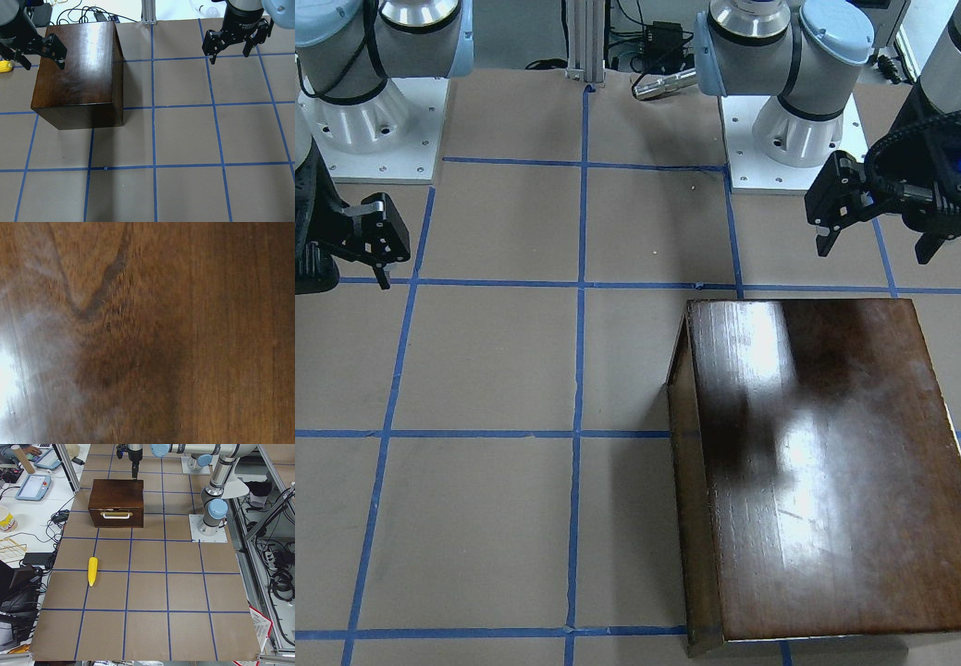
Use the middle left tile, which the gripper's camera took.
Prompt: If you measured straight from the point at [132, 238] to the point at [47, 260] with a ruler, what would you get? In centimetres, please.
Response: About 5.6 cm apart.

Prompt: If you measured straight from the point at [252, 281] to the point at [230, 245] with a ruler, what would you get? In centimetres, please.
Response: About 2.7 cm apart.

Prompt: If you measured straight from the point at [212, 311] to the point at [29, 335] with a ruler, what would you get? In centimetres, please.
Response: About 11.9 cm apart.

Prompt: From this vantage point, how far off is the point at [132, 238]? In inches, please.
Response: Approximately 10.9 in.

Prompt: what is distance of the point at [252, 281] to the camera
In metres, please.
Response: Maybe 0.290 m.

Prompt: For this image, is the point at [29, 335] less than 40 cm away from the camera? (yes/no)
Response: yes

